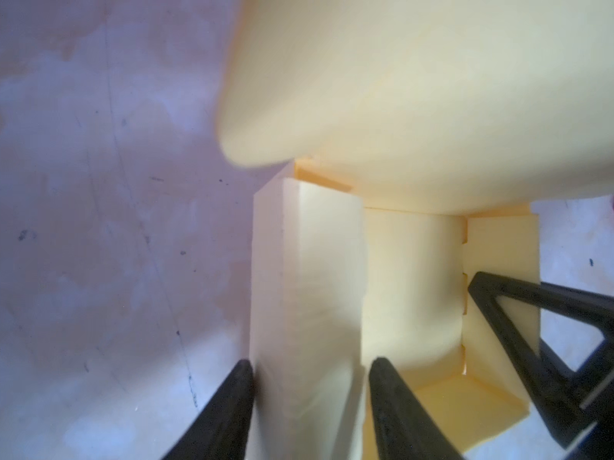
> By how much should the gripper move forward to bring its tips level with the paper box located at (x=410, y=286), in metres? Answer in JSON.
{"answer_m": 0.056}
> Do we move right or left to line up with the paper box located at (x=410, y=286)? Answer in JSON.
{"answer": "right"}
